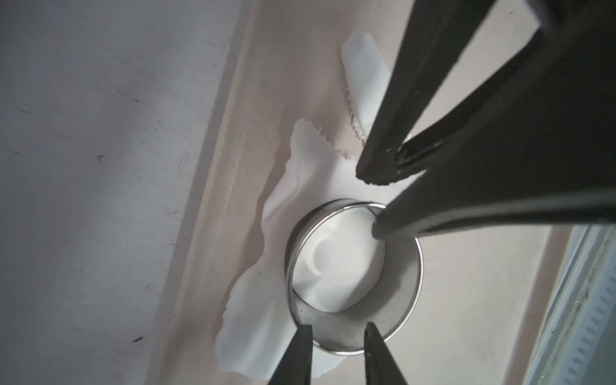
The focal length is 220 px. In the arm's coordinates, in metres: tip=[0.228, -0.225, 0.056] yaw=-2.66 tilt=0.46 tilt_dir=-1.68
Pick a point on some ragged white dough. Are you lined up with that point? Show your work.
Ragged white dough: pixel (263, 299)
Going straight down, the gripper lands at: (300, 284)
Offset right in the picture ≈ -0.021 m
Offset up in the picture ≈ -0.008 m
Picture right, in the arm's axes = (cos(yaw), sin(yaw)) = (cos(-2.66), sin(-2.66)) = (-0.886, -0.463)
Picture up, in the arm's axes = (-sin(yaw), cos(yaw)) = (0.463, -0.886)
Move = offset right × picture right + offset up × picture up = -0.021 × (-0.886, -0.463) + (-0.008) × (0.463, -0.886) = (0.015, 0.017) m
New position = tip + move = (0.228, -0.225) + (0.015, 0.017) = (0.243, -0.208) m
Distance to move = √(0.015² + 0.017²) = 0.023 m
Lined up (within 0.02 m)? 0.023 ≥ 0.02, so no
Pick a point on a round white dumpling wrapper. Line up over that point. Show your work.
Round white dumpling wrapper: pixel (336, 266)
Going straight down, the gripper lands at: (300, 284)
Offset right in the picture ≈ 0.022 m
Offset up in the picture ≈ 0.008 m
Picture right, in the arm's axes = (cos(yaw), sin(yaw)) = (cos(-2.66), sin(-2.66)) = (-0.886, -0.463)
Picture up, in the arm's axes = (-sin(yaw), cos(yaw)) = (0.463, -0.886)
Move = offset right × picture right + offset up × picture up = 0.022 × (-0.886, -0.463) + 0.008 × (0.463, -0.886) = (-0.016, -0.017) m
New position = tip + move = (0.228, -0.225) + (-0.016, -0.017) = (0.212, -0.242) m
Distance to move = √((-0.016)² + (-0.017)²) = 0.023 m
Lined up before the move (within 0.02 m)? 0.023 ≥ 0.02, so no
